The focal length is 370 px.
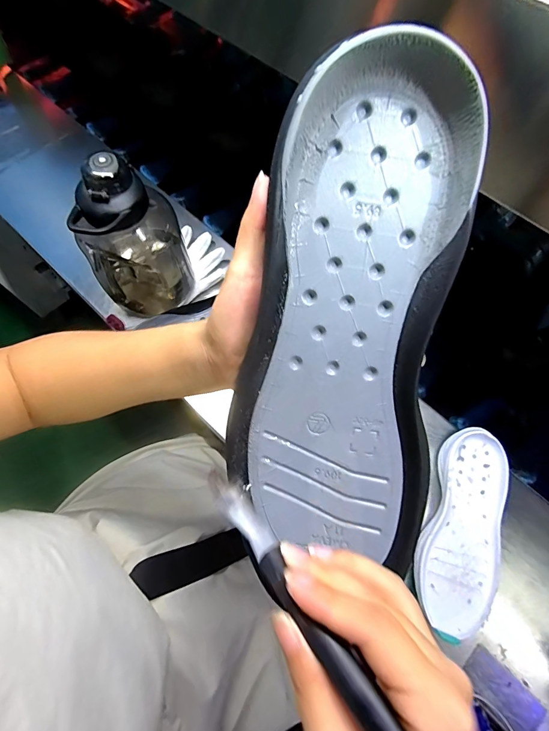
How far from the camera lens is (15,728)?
144mm

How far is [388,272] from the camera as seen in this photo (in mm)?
199

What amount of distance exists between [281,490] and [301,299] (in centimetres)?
12.0

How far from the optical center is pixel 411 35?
0.156 meters

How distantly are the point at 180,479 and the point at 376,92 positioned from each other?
0.425 metres

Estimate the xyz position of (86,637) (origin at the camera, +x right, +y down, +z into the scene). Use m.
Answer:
(-0.103, 0.149, 0.200)

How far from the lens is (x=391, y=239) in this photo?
0.196 metres

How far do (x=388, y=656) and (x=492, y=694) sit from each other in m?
0.398

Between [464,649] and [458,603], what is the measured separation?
0.190ft

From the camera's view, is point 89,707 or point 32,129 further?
point 32,129

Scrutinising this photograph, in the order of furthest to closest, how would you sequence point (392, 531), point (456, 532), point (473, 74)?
1. point (456, 532)
2. point (392, 531)
3. point (473, 74)

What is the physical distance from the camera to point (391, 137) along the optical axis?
18.7 cm

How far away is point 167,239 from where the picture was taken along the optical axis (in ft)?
1.853

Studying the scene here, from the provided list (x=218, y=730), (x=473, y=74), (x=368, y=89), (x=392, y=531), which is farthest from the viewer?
(x=218, y=730)

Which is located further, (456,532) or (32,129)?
(32,129)

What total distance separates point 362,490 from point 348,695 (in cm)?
10.2

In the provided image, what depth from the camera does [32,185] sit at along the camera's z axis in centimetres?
67.5

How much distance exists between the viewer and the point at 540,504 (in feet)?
1.581

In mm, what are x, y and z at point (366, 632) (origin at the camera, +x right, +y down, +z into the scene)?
(36, 104, 142)

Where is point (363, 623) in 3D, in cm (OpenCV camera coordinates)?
(3.5, 10.2, 14.5)

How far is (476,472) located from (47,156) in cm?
90.7

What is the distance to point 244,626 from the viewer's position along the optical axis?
1.139ft
